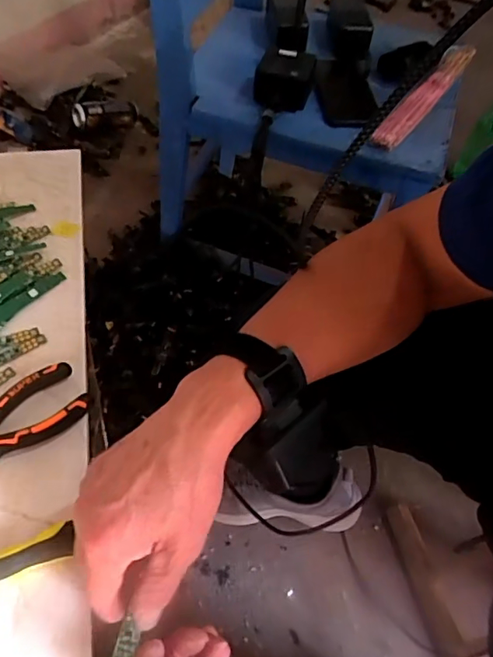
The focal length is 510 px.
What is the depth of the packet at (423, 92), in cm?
70.3
